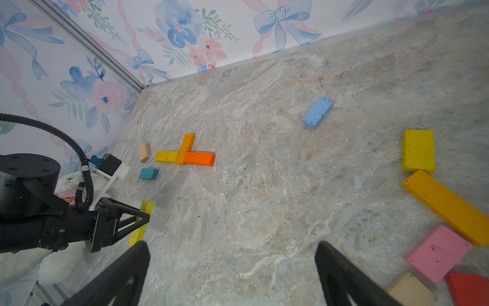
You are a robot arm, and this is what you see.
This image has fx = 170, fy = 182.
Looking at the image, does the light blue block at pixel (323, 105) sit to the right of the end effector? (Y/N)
Y

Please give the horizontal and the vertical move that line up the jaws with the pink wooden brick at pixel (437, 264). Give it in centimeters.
24.6 cm right and 11.7 cm down

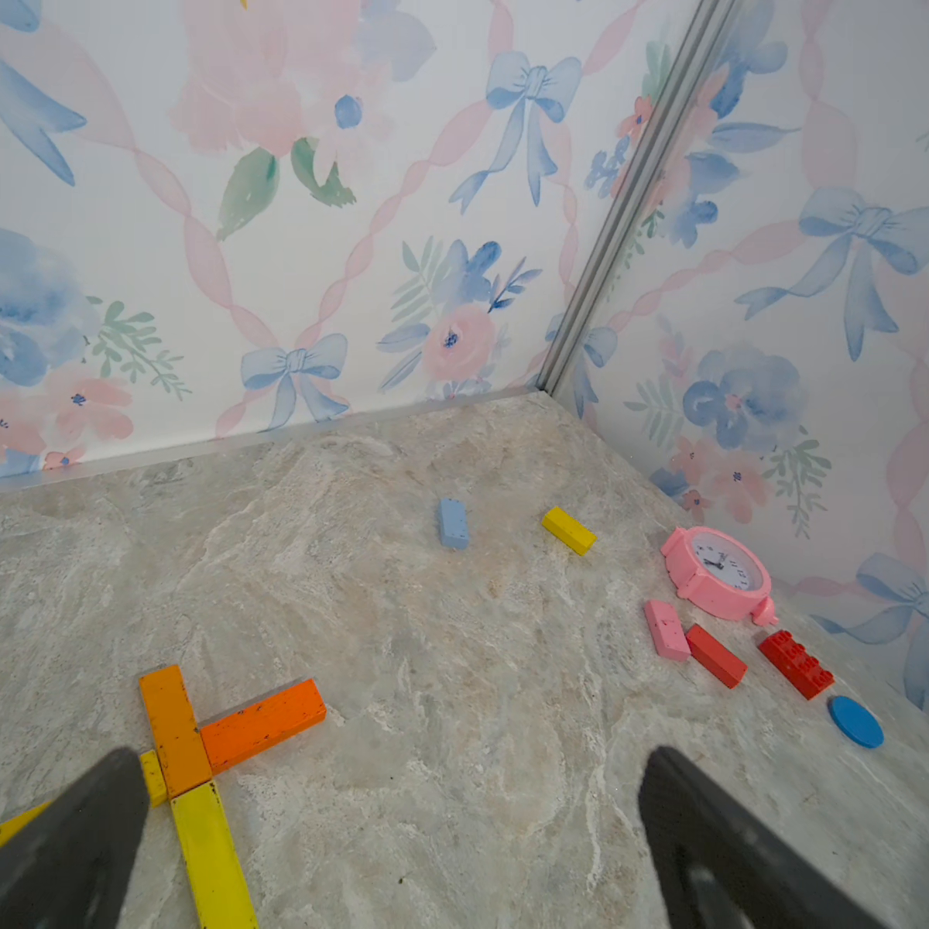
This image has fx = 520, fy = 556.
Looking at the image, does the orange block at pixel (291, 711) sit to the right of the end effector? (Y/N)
N

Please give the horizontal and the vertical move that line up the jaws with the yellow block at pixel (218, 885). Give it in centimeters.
10.6 cm left and 25.8 cm down

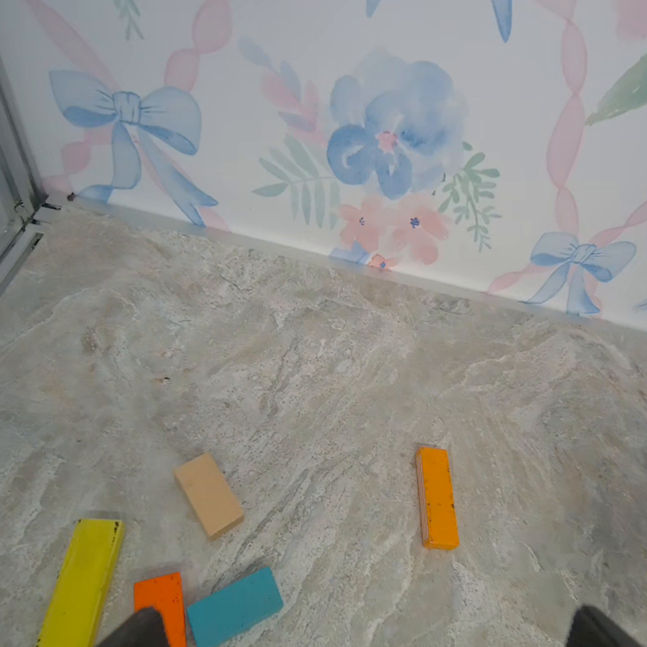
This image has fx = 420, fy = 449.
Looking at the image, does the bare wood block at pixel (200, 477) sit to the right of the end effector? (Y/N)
N

